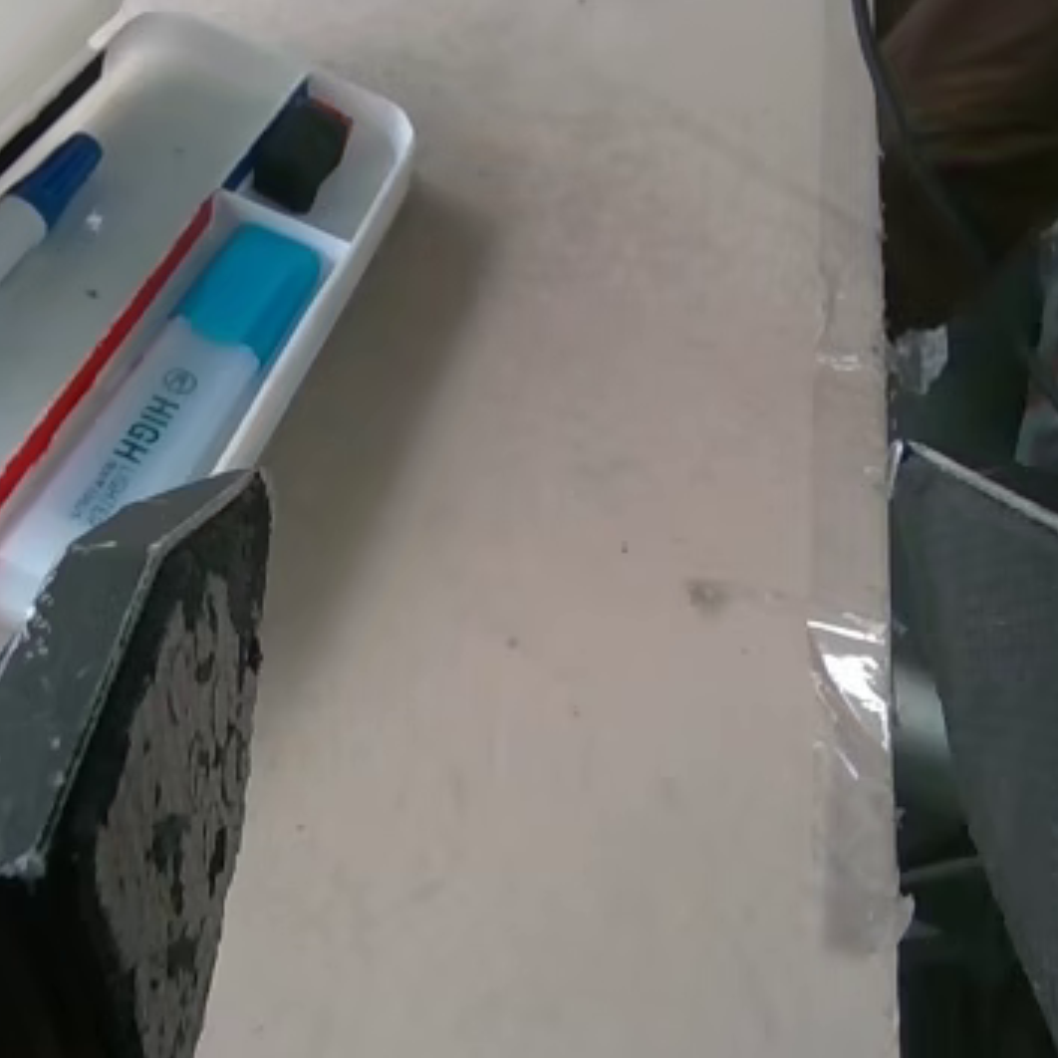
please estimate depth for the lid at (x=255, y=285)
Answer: Looks like 27 centimeters.
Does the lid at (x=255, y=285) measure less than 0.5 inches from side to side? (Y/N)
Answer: N
